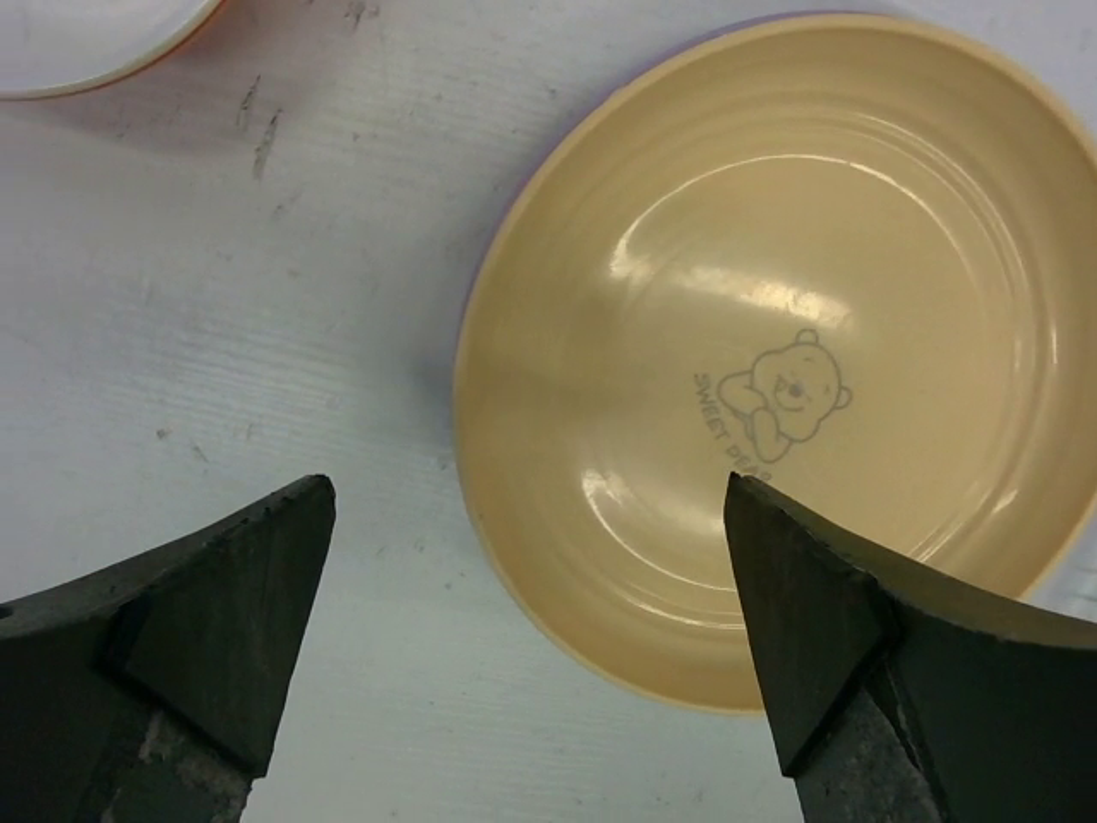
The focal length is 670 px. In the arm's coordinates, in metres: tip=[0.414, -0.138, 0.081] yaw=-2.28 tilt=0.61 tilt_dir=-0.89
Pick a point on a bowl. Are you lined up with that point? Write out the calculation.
Bowl: pixel (62, 47)
Going straight down, the gripper lands at: (507, 460)
Gap right in the image ~ -0.094 m
Gap up in the image ~ 0.100 m
Image right, in the arm's axes = (cos(yaw), sin(yaw)) = (cos(-2.28), sin(-2.28)) = (-0.651, -0.759)
Image up, in the arm's axes = (-sin(yaw), cos(yaw)) = (0.759, -0.651)
Move = gap right * image right + gap up * image up = -0.094 * (-0.651, -0.759) + 0.100 * (0.759, -0.651) = (0.137, 0.006) m
Goal = tip + move = (0.414, -0.138) + (0.137, 0.006) = (0.551, -0.132) m
Length of the move = sqrt(0.137**2 + 0.006**2) = 0.137 m
Lined up (within 0.02 m)? 0.137 >= 0.02, so no
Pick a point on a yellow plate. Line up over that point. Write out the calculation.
Yellow plate: pixel (801, 266)
Going straight down, the gripper lands at: (507, 460)
Gap right in the image ~ 0.088 m
Gap up in the image ~ 0.057 m
Image right, in the arm's axes = (cos(yaw), sin(yaw)) = (cos(-2.28), sin(-2.28)) = (-0.651, -0.759)
Image up, in the arm's axes = (-sin(yaw), cos(yaw)) = (0.759, -0.651)
Move = gap right * image right + gap up * image up = 0.088 * (-0.651, -0.759) + 0.057 * (0.759, -0.651) = (-0.014, -0.104) m
Goal = tip + move = (0.414, -0.138) + (-0.014, -0.104) = (0.400, -0.242) m
Length of the move = sqrt((-0.014)**2 + (-0.104)**2) = 0.105 m
Already lined up (within 0.02 m)? 0.105 >= 0.02, so no
